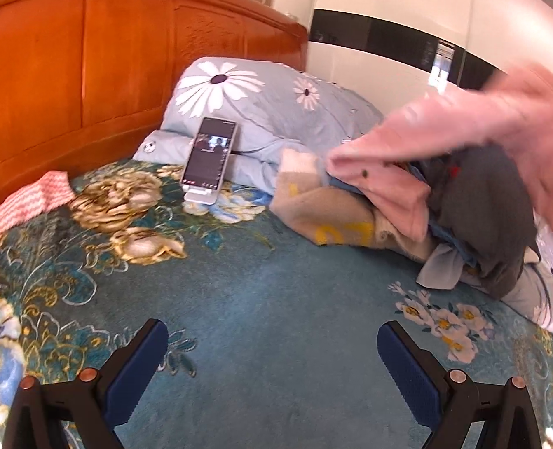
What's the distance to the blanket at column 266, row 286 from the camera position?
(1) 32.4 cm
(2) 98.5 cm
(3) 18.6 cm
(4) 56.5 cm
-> (1)
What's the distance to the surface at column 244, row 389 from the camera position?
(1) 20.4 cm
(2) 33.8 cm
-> (1)
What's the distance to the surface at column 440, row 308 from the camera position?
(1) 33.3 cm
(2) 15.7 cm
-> (1)
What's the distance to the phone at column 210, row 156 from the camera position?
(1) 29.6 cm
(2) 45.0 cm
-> (2)
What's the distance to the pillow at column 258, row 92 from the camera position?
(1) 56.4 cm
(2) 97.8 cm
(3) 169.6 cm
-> (1)
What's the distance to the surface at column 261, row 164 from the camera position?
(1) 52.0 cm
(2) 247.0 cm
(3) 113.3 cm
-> (1)
